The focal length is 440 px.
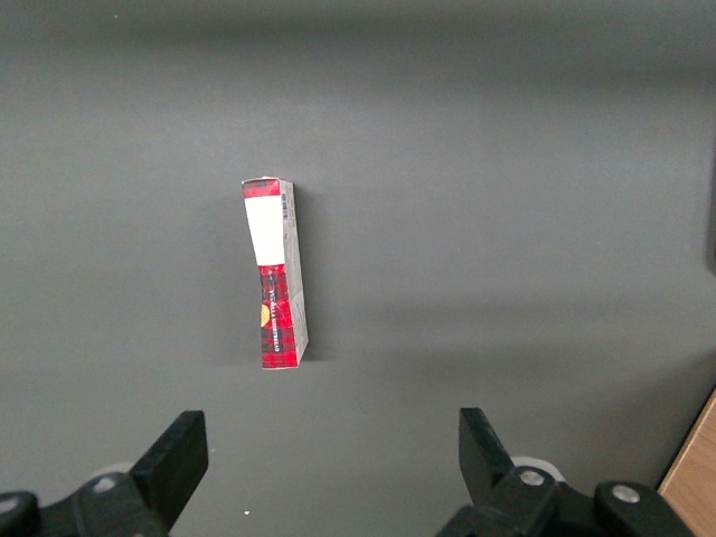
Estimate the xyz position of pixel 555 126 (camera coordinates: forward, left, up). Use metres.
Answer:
(0.501, -0.225, 0.171)

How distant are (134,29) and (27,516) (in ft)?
1.777

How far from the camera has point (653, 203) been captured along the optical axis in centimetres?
51.9

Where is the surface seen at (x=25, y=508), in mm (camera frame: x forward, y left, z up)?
(91, 71, -49)

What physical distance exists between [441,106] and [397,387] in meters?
0.350

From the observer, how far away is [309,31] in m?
0.483

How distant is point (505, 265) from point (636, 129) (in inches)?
8.52

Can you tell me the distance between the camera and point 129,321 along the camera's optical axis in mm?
544

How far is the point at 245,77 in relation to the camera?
492 mm

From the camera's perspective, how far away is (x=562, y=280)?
53.5cm

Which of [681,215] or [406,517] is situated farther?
[406,517]

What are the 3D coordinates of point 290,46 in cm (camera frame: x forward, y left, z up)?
(48.6, 8.0, 25.7)

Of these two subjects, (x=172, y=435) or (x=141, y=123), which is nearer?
(x=172, y=435)

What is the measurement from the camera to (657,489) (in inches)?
24.45

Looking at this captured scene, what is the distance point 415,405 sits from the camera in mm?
570

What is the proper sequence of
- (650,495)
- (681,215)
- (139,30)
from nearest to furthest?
(650,495)
(139,30)
(681,215)

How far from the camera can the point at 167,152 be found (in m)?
0.506

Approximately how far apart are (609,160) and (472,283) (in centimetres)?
21.4

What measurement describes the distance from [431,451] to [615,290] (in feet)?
1.037

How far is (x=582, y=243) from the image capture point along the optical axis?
20.72 inches

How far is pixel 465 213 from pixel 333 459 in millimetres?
368

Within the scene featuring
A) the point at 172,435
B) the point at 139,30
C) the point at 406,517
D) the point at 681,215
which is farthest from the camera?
the point at 406,517
